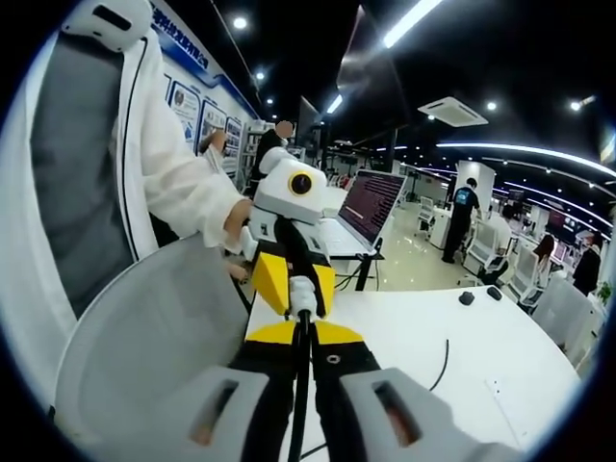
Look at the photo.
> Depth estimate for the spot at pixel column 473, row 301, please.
Approximately 59.8 centimetres
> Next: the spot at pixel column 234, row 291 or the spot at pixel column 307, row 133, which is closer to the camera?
The spot at pixel column 234, row 291
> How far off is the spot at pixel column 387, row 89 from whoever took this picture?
Approximately 37.5 centimetres
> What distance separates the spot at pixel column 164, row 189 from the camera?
Approximately 28.7 centimetres
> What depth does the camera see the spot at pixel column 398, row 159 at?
Approximately 530.7 centimetres
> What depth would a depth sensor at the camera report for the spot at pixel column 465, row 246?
Approximately 284.3 centimetres
